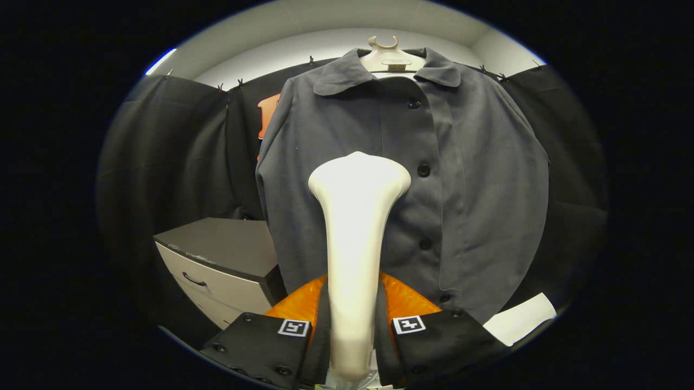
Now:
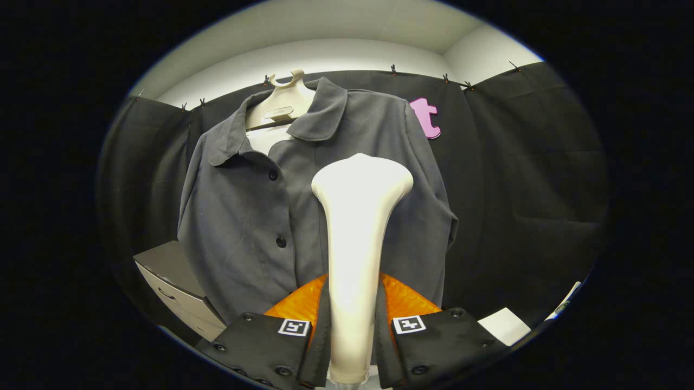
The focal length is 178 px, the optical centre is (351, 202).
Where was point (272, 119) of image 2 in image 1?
[388, 67]
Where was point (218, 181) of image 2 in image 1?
[329, 112]
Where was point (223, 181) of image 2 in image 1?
[336, 111]
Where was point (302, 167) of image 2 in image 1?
[438, 103]
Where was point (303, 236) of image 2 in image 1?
[446, 168]
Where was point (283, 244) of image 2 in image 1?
[427, 174]
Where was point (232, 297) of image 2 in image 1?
[323, 262]
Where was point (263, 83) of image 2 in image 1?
[309, 63]
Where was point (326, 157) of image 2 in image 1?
[454, 101]
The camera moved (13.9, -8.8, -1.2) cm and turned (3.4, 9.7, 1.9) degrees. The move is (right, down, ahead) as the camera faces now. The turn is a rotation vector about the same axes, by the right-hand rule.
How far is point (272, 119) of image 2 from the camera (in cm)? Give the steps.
Same point in image 1: (388, 67)
Lens distortion: too large to triangulate
Depth by eye ~ 22.7 cm
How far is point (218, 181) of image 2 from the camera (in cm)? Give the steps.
Same point in image 1: (329, 112)
Lens distortion: too large to triangulate
Depth by eye ~ 21.8 cm
